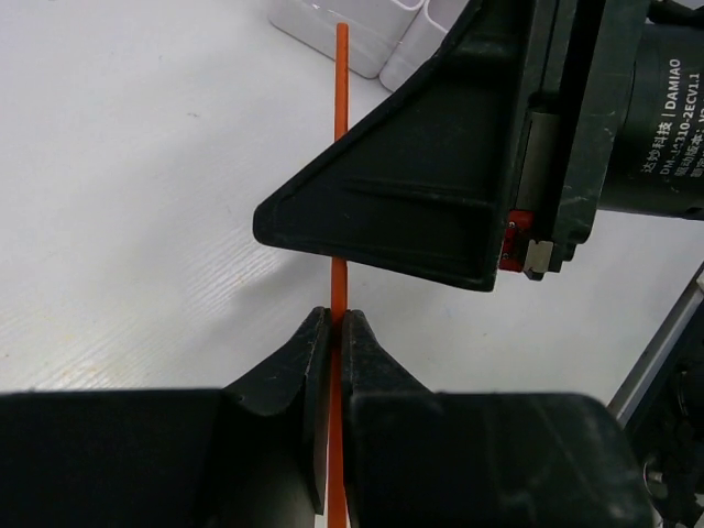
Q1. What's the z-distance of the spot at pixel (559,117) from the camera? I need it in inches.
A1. 4.6 inches

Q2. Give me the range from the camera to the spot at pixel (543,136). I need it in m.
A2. 0.121 meters

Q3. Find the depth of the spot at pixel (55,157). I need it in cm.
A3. 23.7 centimeters

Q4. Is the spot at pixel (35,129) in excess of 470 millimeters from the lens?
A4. No

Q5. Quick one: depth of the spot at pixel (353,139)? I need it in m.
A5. 0.127 meters

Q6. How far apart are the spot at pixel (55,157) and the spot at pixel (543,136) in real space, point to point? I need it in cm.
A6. 25.0 centimeters

